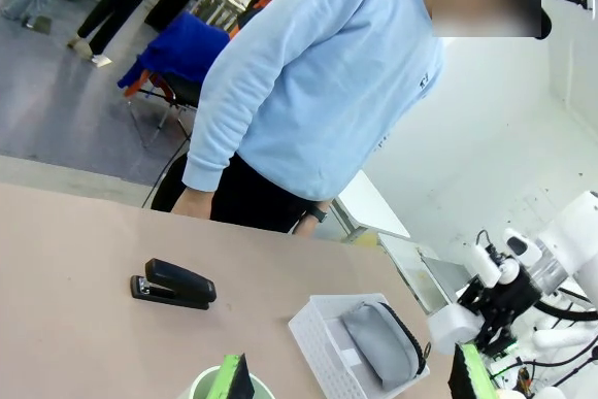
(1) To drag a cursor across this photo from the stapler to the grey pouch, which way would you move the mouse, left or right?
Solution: right
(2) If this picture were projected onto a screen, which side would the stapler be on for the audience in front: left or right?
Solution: left
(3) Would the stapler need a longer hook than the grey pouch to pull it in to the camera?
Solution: no
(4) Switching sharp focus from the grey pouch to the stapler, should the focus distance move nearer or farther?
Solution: nearer
